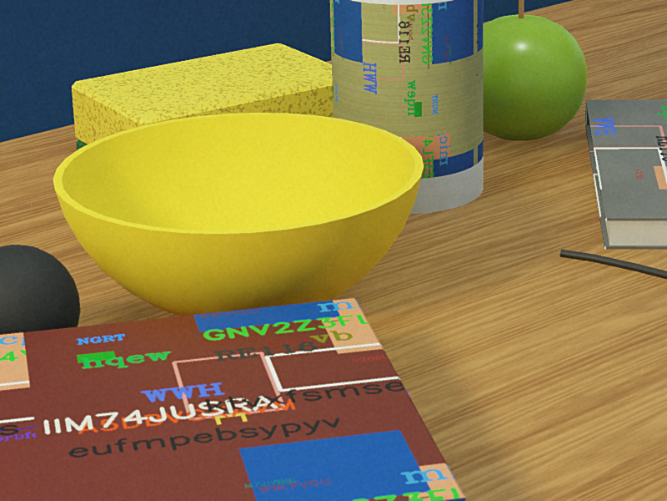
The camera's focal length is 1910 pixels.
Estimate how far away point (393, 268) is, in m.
0.726
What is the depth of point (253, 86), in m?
0.841
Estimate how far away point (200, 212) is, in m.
0.743
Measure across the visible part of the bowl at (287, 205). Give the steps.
Physical size ≈ 12.1 cm
Edges: (71, 228), (416, 192)
Size in the image = √((416 - 71)² + (228 - 192)²) = 347 px
